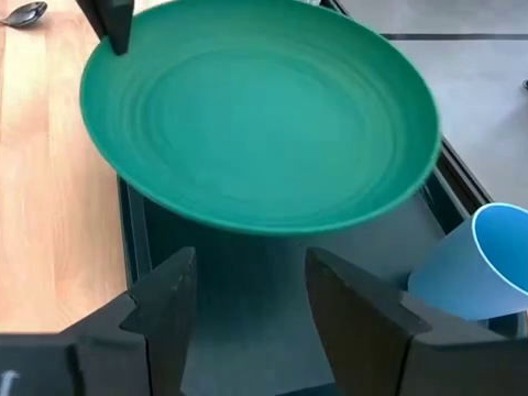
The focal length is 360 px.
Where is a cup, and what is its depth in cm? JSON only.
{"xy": [491, 275], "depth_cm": 24.8}
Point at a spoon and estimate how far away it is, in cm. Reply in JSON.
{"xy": [21, 18], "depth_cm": 45.0}
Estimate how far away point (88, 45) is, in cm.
45.4
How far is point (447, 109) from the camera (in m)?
1.943
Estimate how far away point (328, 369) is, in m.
0.281
